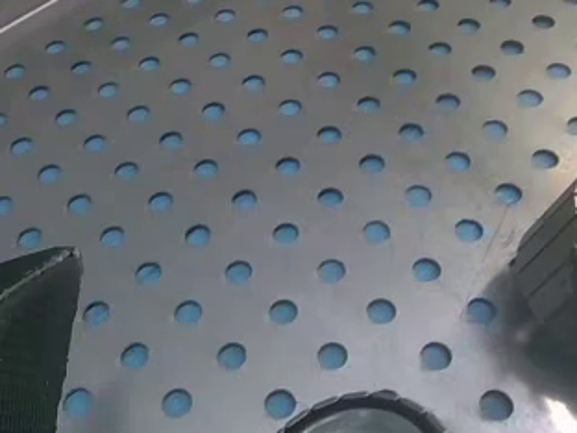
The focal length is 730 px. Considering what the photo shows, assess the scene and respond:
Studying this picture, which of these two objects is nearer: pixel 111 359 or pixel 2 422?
pixel 2 422

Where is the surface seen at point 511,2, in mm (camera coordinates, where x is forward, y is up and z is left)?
(229, 67, -69)

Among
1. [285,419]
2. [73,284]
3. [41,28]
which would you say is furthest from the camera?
[41,28]

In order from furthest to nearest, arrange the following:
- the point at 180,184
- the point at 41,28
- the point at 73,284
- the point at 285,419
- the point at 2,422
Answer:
1. the point at 41,28
2. the point at 180,184
3. the point at 285,419
4. the point at 73,284
5. the point at 2,422

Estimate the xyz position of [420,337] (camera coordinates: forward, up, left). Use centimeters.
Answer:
(15.8, -2.6, -2.8)

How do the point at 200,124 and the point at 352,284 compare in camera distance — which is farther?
the point at 200,124

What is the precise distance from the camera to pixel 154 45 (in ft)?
0.743

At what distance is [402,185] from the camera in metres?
0.186

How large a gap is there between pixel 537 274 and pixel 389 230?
0.125 feet

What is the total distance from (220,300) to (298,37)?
0.096 meters

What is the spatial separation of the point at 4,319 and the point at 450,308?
4.27 inches

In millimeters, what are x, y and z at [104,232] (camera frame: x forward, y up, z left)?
(182, -4, 46)

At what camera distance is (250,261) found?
173 millimetres

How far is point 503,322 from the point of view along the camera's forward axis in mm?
160

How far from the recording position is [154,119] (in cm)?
20.6

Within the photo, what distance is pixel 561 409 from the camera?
147 millimetres

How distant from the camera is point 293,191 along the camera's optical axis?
0.611ft

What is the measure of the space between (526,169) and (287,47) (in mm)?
81

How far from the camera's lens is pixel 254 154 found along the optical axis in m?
0.195

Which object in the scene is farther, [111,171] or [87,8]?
[87,8]

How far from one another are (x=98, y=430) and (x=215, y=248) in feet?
0.165

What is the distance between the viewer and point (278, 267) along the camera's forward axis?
0.564 ft

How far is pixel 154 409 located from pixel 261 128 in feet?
0.275
